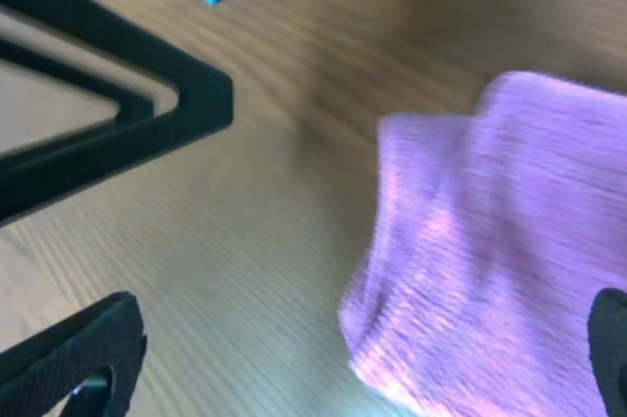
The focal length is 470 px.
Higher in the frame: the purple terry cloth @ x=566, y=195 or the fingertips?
The purple terry cloth @ x=566, y=195
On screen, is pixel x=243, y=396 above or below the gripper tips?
Below
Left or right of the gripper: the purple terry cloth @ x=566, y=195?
Right
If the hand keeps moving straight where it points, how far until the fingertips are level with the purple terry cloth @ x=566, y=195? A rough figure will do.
3 inches
